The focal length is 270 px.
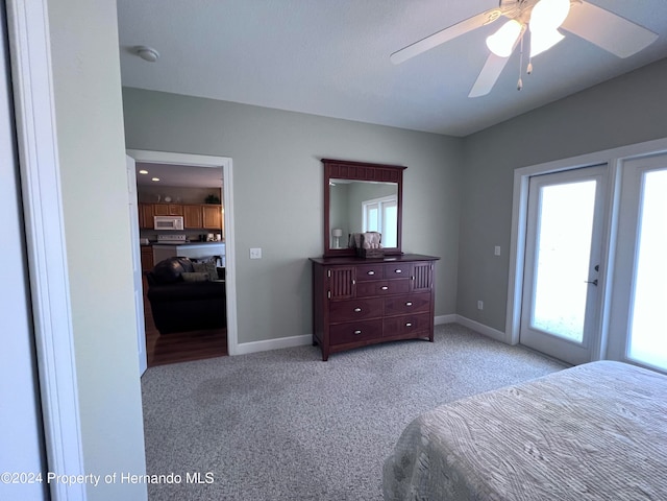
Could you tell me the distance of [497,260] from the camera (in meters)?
3.46

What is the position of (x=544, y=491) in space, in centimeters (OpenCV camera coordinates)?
(60, 68, 77)

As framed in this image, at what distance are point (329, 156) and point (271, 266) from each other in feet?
4.86

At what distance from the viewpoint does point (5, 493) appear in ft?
1.92

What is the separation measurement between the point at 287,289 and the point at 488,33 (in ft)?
9.34

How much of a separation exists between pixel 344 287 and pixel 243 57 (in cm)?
220

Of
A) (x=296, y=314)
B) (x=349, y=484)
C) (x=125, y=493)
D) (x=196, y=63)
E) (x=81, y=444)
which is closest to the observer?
(x=81, y=444)

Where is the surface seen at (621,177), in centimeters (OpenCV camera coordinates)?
(249, -63, 236)

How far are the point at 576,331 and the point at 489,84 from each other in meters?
2.60

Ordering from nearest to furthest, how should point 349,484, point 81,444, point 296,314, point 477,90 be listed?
point 81,444 → point 349,484 → point 477,90 → point 296,314

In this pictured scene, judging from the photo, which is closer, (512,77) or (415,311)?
(512,77)

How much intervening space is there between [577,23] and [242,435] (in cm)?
291

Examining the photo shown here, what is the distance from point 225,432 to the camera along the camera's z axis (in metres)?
1.88

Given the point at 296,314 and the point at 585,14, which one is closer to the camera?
the point at 585,14

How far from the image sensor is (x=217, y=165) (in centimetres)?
287

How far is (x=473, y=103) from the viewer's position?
2.83 meters

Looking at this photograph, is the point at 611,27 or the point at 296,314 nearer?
the point at 611,27

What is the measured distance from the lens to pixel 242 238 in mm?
2996

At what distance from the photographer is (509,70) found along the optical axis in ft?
7.31

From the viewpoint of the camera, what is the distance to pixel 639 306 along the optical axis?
231cm

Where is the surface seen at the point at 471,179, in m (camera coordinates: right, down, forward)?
(1.93, -1.00, 3.81)

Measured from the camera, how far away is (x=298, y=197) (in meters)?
3.18

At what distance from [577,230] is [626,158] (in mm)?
712
